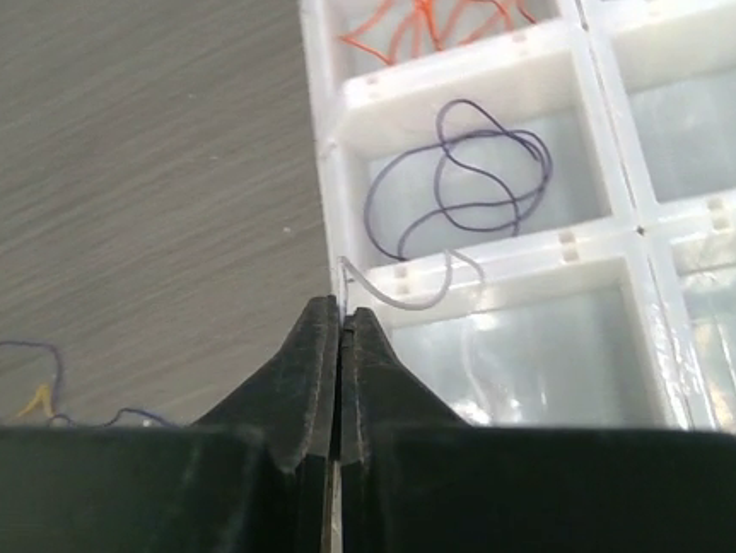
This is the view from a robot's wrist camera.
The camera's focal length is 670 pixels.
Input: Is it the case that the spot at pixel (120, 93) lies farther from the camera than the spot at pixel (535, 384)? Return JSON.
Output: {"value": true}
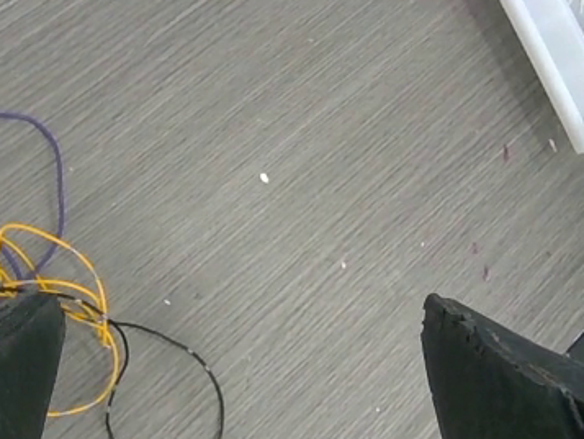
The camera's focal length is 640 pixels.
Input: Is it the case that the spot at pixel (522, 271) lies farther from the camera than the spot at pixel (13, 415)? Return JSON.
Output: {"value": true}
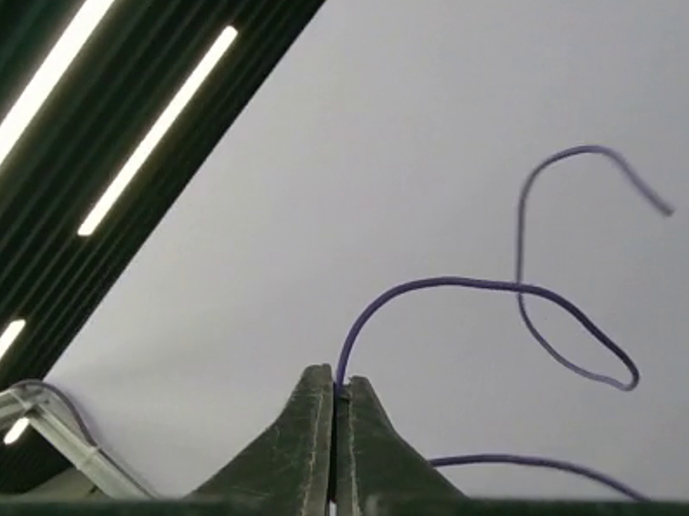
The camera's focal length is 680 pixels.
Input: Is it the case that the spot at pixel (478, 40) lies farther from the camera than the spot at pixel (162, 148)? Return JSON.
Output: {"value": false}
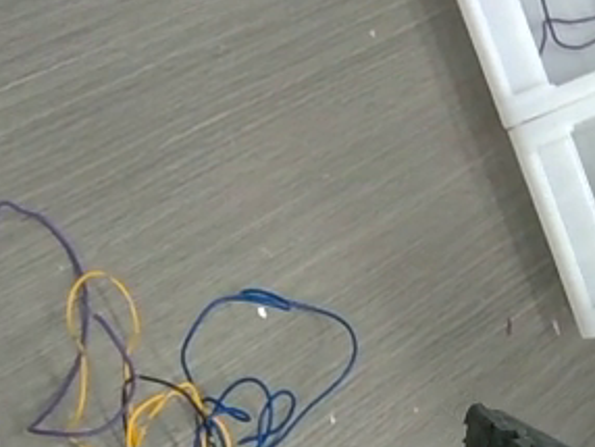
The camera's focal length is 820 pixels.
Input: Is it the case that the spot at pixel (423, 32) lies farther from the camera than the spot at pixel (44, 344)? Return JSON.
Output: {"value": true}
